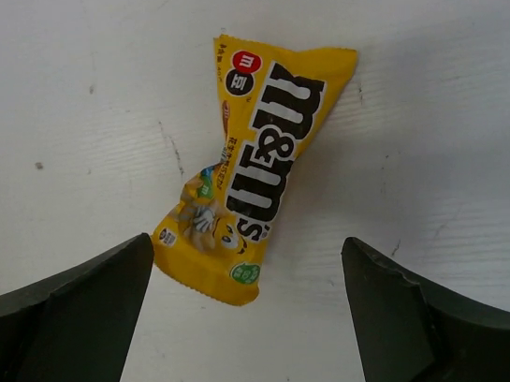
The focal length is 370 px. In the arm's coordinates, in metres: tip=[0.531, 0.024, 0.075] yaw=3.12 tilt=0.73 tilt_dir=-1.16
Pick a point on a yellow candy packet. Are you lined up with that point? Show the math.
Yellow candy packet: at (277, 92)
Spot straight below the gripper: (266, 230)
Gap right in the image ≈ 0.004 m
Gap up in the image ≈ 0.061 m
Image right, in the arm's axes = (cos(yaw), sin(yaw)) = (cos(3.12), sin(3.12)) = (-1.000, 0.022)
Image up, in the arm's axes = (-sin(yaw), cos(yaw)) = (-0.022, -1.000)
Move = gap right × image right + gap up × image up = 0.004 × (-1.000, 0.022) + 0.061 × (-0.022, -1.000) = (-0.005, -0.061) m
Goal = tip + move = (0.531, 0.024) + (-0.005, -0.061) = (0.526, -0.037) m
Length of the move = √((-0.005)² + (-0.061)²) = 0.061 m
Lined up (within 0.02 m)? 0.061 ≥ 0.02, so no
